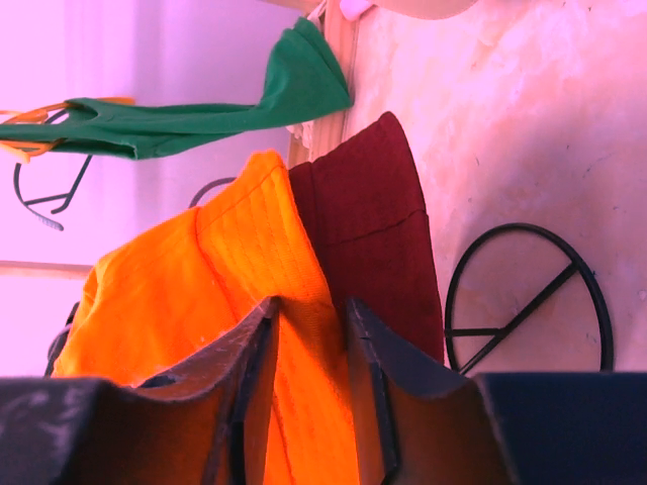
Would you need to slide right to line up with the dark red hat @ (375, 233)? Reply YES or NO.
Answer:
YES
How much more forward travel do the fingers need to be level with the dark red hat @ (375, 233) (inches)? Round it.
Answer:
That'd be 1 in.
